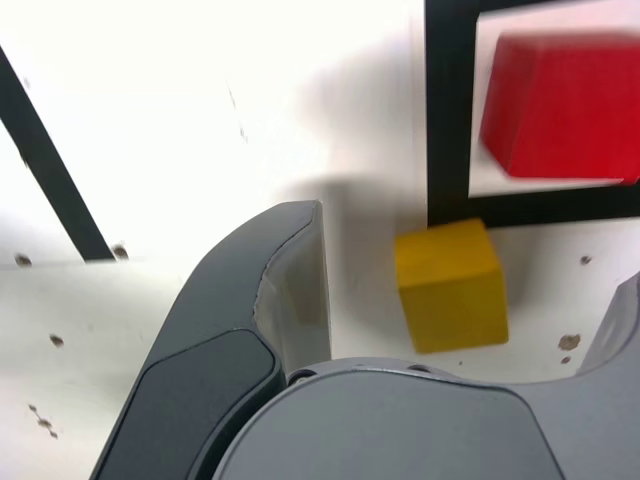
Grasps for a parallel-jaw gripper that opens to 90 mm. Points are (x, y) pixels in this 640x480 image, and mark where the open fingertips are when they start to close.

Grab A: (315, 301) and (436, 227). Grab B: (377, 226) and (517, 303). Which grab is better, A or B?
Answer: B

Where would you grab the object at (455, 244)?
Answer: [[378, 283], [515, 259]]

